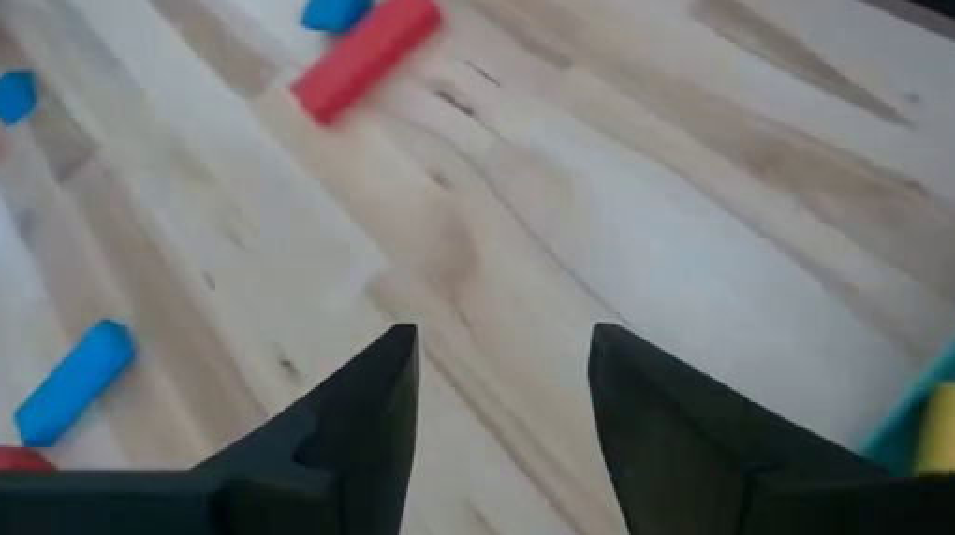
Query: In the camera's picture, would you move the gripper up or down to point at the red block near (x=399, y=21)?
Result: up
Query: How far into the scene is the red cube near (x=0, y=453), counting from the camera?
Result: 31.9 cm
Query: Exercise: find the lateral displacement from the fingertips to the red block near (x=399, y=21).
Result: left 3.8 cm
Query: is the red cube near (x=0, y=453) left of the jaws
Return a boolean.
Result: true
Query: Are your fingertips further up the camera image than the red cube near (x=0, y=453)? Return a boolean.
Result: true
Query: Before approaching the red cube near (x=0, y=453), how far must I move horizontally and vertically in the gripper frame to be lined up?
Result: left 25.0 cm, down 15.8 cm
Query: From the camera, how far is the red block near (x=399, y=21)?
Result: 32.8 cm
